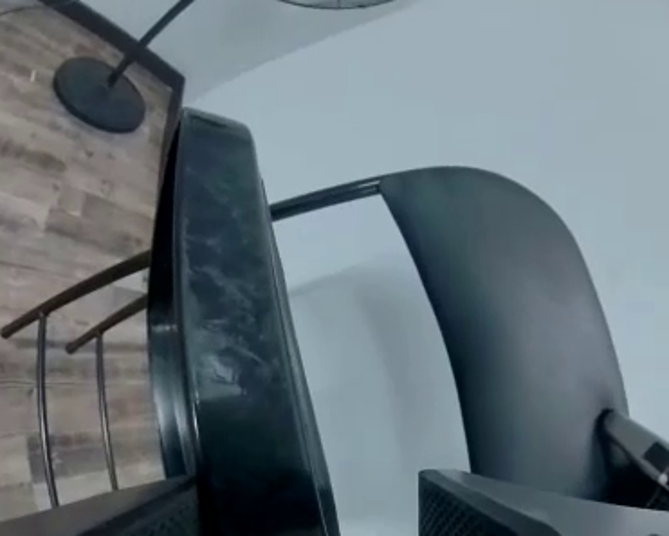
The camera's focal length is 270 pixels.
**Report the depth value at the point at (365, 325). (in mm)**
484 millimetres

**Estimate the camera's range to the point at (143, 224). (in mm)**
856 millimetres

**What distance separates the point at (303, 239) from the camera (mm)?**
603 millimetres

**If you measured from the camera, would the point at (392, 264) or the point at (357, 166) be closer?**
the point at (392, 264)

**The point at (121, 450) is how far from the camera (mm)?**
457 millimetres

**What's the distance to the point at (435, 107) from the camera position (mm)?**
585 millimetres

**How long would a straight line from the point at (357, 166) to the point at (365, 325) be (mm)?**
347 millimetres

